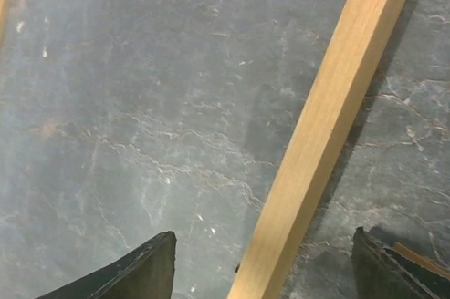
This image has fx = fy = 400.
The approach depth from the fingertips to the strip at (350, 52) is about 2 in.
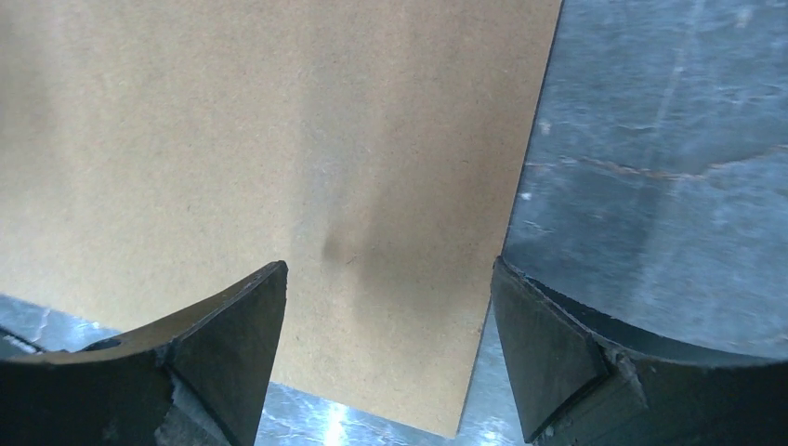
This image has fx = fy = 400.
The approach depth from the fingertips to the brown board at (242, 134) is about 2 in.
